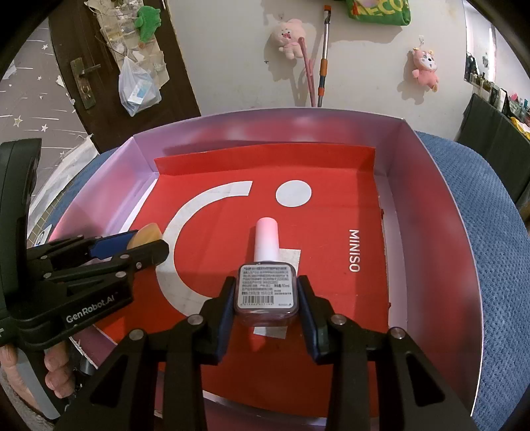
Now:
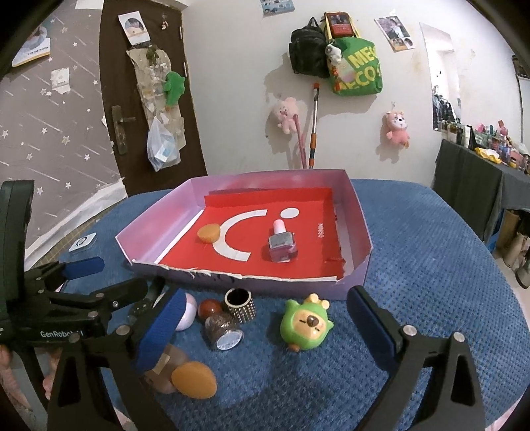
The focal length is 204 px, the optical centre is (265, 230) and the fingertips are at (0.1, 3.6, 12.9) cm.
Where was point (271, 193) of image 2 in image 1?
[262, 151]
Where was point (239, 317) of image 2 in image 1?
out of view
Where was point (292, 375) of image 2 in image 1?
out of view
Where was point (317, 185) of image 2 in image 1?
[345, 140]
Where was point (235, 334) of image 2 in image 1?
out of view
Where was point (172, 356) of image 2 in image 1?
out of view
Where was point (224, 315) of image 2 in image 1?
out of view
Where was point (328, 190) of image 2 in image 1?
[368, 151]
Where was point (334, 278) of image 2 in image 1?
out of view
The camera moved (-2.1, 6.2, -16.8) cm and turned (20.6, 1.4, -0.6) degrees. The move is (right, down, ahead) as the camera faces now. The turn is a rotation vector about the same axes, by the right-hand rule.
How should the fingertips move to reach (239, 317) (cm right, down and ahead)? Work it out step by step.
Same point in image 1: out of view, so can't triangulate
Estimated depth ≈ 18.0 cm
Right of the camera ≈ -2.5 cm
Down from the camera ≈ 8.3 cm
From the fingertips = (right, down, depth) − fingertips = (-2.5, 8.3, 18.0) − (0.1, 3.6, 12.9) = (-2.6, 4.7, 5.1) cm
If I closed now, would that point be between the fingertips? no
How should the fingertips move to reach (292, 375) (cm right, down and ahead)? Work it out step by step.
Same point in image 1: out of view, so can't triangulate
Estimated depth ≈ 13.4 cm
Right of the camera ≈ 2.2 cm
Down from the camera ≈ 11.8 cm
From the fingertips = (right, down, depth) − fingertips = (2.2, 11.8, 13.4) − (0.1, 3.6, 12.9) = (2.1, 8.2, 0.5) cm
If I closed now, would that point be between the fingertips? no
